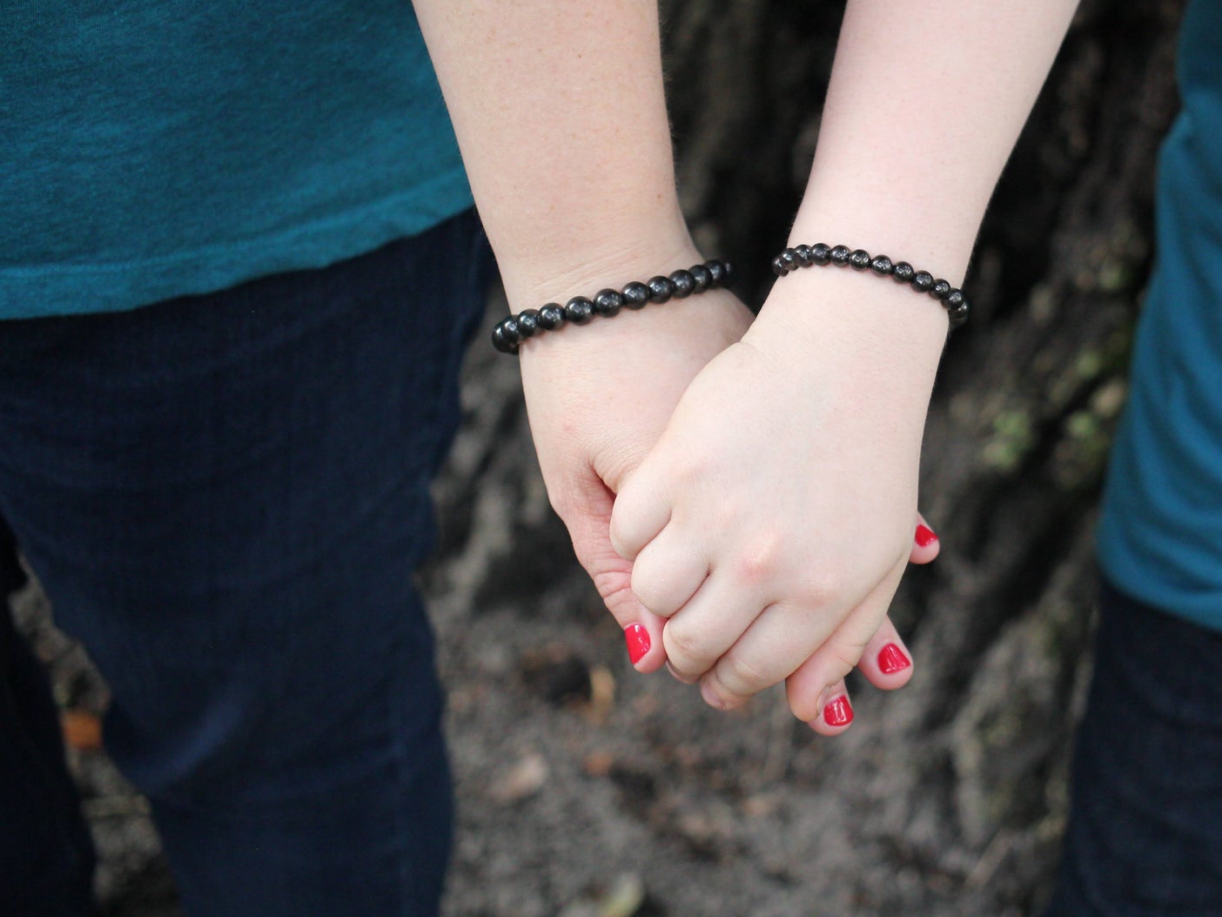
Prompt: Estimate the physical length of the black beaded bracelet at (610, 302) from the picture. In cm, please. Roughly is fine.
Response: Approx. 6 centimeters

